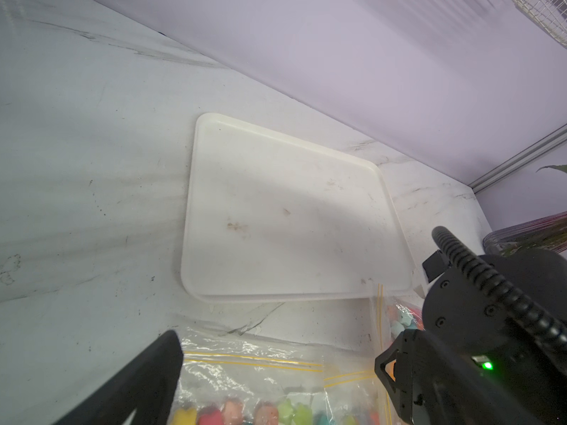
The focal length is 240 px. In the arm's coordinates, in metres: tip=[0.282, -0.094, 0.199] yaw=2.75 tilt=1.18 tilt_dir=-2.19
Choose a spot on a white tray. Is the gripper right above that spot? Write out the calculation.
White tray: at (293, 232)
Spot straight below the gripper: (210, 379)
Offset right in the image ≈ 0.079 m
Offset up in the image ≈ 0.167 m
Image right, in the arm's axes = (cos(yaw), sin(yaw)) = (cos(2.75), sin(2.75)) = (-0.924, 0.382)
Image up, in the arm's axes = (-sin(yaw), cos(yaw)) = (-0.382, -0.924)
Move = offset right × image right + offset up × image up = 0.079 × (-0.924, 0.382) + 0.167 × (-0.382, -0.924) = (-0.137, -0.124) m
Goal = tip + move = (0.282, -0.094) + (-0.137, -0.124) = (0.145, -0.218) m
Length of the move = √((-0.137)² + (-0.124)²) = 0.185 m
Lined up (within 0.02 m)? 0.185 ≥ 0.02, so no
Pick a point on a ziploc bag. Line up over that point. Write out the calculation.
Ziploc bag: at (248, 379)
Spot straight below the gripper: (210, 379)
Offset right in the image ≈ 0.036 m
Offset up in the image ≈ 0.001 m
Image right, in the arm's axes = (cos(yaw), sin(yaw)) = (cos(2.75), sin(2.75)) = (-0.924, 0.382)
Image up, in the arm's axes = (-sin(yaw), cos(yaw)) = (-0.382, -0.924)
Move = offset right × image right + offset up × image up = 0.036 × (-0.924, 0.382) + 0.001 × (-0.382, -0.924) = (-0.034, 0.013) m
Goal = tip + move = (0.282, -0.094) + (-0.034, 0.013) = (0.248, -0.081) m
Length of the move = √((-0.034)² + 0.013²) = 0.036 m
Lined up before moving (within 0.02 m)? 0.036 ≥ 0.02, so no
